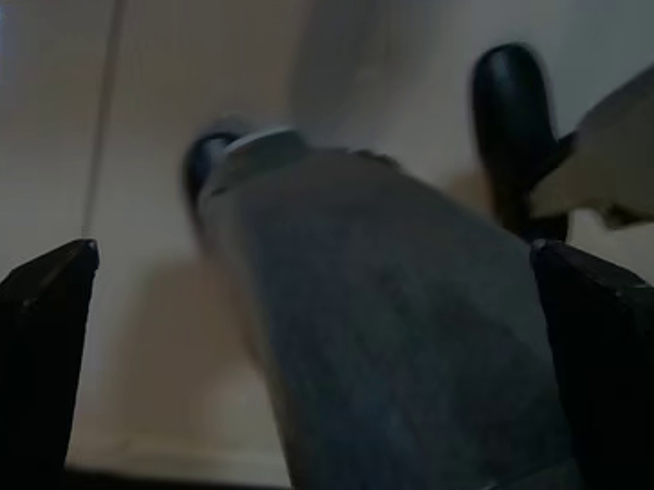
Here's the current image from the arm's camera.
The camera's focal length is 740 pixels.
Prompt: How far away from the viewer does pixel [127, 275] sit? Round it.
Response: about 63 cm

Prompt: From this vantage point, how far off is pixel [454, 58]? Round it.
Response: about 64 cm

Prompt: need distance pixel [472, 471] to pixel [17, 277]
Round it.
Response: about 7 cm

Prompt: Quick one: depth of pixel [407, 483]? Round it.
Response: about 11 cm

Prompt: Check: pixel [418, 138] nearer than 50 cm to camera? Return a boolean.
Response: false

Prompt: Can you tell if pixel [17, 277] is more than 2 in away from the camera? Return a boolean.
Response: true

